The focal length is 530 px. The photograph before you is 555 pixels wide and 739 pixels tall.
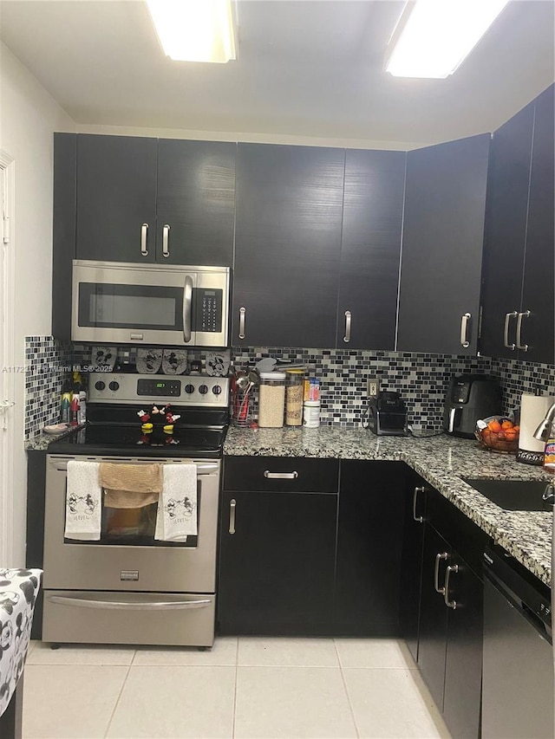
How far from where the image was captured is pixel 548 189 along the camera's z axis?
186 centimetres

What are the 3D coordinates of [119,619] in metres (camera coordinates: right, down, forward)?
(-0.70, 1.10, 2.34)

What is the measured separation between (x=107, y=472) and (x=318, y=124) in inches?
78.8

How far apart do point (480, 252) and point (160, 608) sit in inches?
84.6

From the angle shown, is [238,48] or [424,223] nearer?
[238,48]

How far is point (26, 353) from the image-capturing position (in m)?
2.36

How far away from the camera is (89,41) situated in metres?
2.05

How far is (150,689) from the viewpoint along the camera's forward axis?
2.11 m

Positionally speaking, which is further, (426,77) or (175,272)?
(175,272)

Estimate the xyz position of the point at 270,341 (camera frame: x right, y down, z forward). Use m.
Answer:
(-0.04, -0.14, 2.66)

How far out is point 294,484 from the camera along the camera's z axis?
7.86 feet

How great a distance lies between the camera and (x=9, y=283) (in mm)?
2195

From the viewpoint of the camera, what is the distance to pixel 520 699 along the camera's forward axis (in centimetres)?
131

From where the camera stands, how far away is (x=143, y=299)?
8.54 ft

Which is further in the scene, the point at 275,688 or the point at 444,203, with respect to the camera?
the point at 444,203

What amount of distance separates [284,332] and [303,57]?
1.19 m

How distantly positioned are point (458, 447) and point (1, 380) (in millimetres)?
2044

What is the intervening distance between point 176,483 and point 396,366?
1.43 m

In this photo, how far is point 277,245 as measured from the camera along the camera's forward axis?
263 cm

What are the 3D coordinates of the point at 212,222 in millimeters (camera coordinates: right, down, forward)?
(-317, -723, 2609)

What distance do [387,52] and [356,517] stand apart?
186 centimetres
